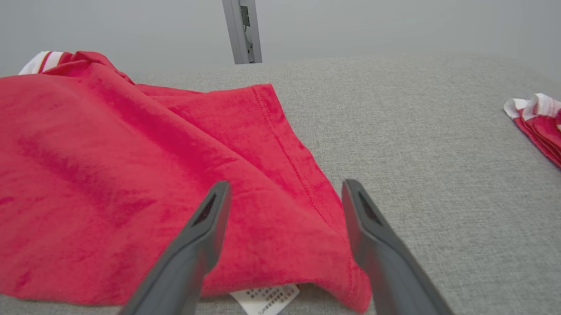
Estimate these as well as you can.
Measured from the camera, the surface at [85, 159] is 18.5 centimeters away.
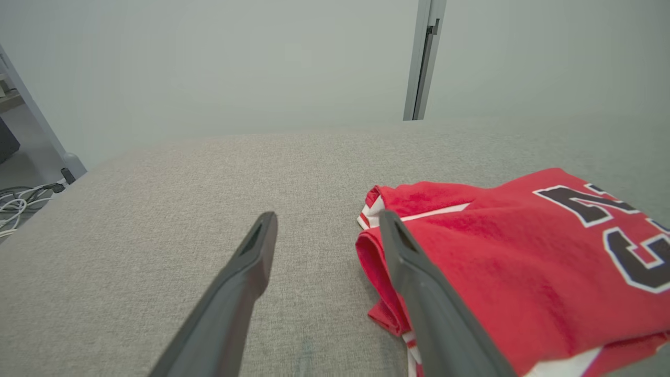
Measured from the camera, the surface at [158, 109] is 64.9 centimeters away.
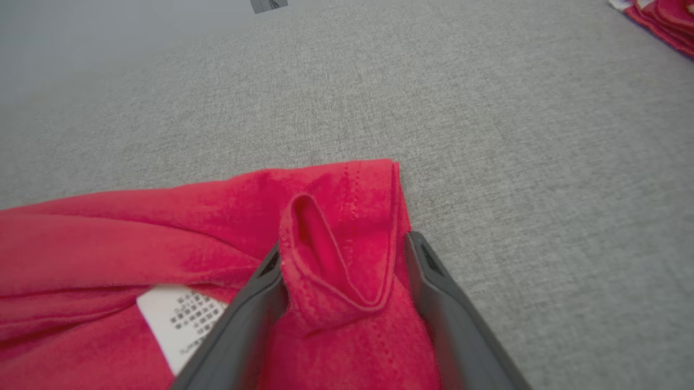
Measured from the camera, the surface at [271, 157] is 12.5 centimeters away.
